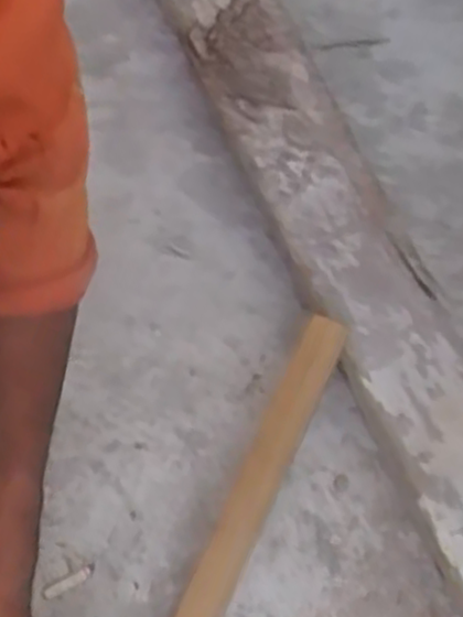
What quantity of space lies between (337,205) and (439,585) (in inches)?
9.37

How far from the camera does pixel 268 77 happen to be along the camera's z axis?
538 mm

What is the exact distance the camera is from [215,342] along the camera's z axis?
0.53m

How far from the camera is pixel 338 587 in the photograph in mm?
458

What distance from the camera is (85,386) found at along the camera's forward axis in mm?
519

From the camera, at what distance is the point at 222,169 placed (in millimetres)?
573

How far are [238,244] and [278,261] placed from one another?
0.103ft

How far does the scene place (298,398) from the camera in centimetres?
45.6

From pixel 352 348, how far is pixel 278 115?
15.8cm

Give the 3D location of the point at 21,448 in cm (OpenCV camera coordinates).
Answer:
(-9.4, 6.4, 35.8)

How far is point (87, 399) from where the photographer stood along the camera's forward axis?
515 mm

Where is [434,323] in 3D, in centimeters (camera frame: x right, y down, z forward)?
(11.9, 1.0, 46.7)

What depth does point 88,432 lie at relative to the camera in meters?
0.51

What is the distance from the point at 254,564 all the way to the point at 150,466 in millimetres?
90

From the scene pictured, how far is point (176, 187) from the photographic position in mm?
569

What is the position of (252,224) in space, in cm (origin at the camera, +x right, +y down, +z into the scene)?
(1.5, -5.3, 55.7)
